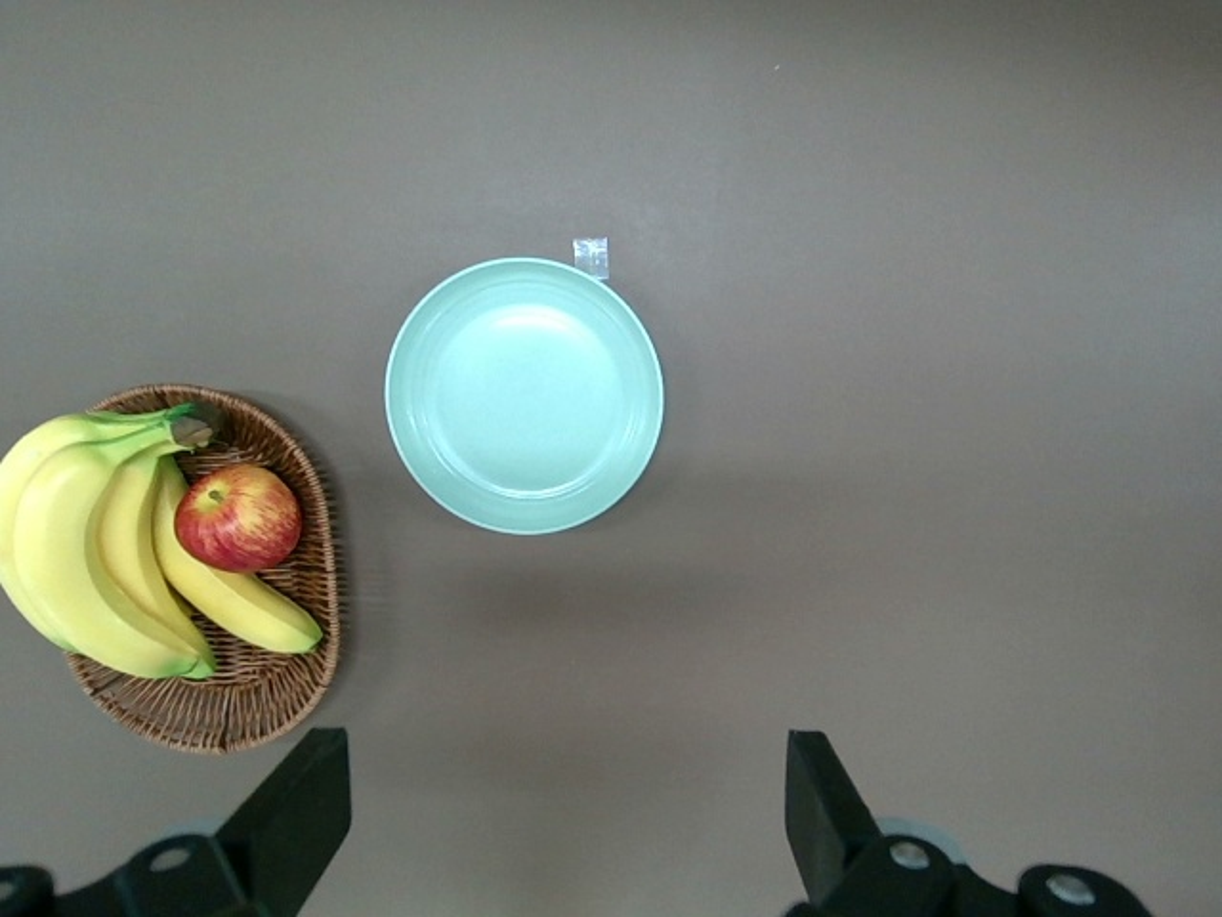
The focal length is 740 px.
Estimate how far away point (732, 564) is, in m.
0.582
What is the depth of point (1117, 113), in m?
0.532
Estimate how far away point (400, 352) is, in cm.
52.3
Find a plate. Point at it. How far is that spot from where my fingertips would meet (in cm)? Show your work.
Where the fingertips would meet: at (570, 746), depth ≈ 16.4 cm
Plate: at (526, 396), depth ≈ 54.9 cm
Forward = object depth − fingertip depth = 54.9 − 16.4 = 38.5 cm
Right of the fingertips ≈ -5.7 cm
Down from the fingertips ≈ -11.4 cm
Distance = √(forward² + right² + down²) = √(38.5² + (-5.7)² + (-11.4)²) = 40.6 cm
